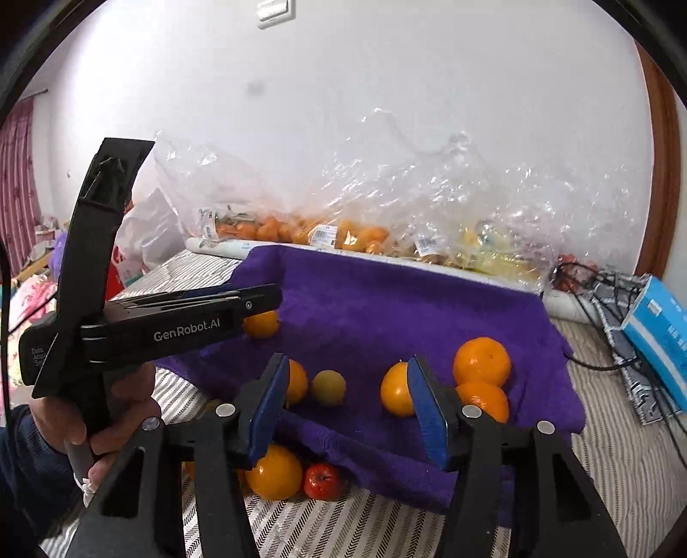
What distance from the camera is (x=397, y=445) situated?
0.479 feet

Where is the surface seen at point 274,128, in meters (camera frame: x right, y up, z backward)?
(-0.146, 0.319, -0.432)

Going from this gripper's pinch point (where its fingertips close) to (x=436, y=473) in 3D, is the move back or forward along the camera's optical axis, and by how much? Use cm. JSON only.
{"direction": "back", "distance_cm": 3.0}

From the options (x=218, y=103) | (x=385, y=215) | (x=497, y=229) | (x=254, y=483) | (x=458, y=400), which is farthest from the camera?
(x=218, y=103)

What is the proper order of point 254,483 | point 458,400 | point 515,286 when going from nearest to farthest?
point 458,400 < point 254,483 < point 515,286

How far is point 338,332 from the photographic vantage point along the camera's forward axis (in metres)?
0.245

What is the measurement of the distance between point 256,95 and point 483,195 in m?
0.466

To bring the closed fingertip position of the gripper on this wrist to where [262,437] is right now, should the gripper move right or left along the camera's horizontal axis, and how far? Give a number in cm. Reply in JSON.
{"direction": "left", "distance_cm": 2.9}

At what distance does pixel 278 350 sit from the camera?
0.739 ft

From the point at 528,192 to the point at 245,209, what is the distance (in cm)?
46.3

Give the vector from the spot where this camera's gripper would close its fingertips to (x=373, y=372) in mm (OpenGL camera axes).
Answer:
(18, -27, -73)

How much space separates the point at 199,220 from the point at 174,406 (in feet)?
1.169

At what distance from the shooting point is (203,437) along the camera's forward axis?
0.060 metres

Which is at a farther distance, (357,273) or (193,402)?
(357,273)

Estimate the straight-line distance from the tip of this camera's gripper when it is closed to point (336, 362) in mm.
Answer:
87

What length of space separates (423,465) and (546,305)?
252 mm

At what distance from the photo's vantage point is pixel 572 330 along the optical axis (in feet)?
0.746

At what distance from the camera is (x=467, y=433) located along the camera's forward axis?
6.8cm

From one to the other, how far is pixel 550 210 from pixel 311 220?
14.77 inches

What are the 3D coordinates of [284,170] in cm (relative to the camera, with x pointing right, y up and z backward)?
(-12.4, 23.6, -46.5)

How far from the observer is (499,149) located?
1.075 ft

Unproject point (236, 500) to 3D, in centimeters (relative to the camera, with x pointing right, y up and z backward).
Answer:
(-2.6, -4.8, -4.3)

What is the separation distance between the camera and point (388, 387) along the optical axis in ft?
0.531

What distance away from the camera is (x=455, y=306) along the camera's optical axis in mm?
260

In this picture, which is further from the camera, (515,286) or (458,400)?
(515,286)

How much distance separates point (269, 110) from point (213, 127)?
0.164 m

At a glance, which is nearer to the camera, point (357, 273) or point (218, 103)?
point (357, 273)
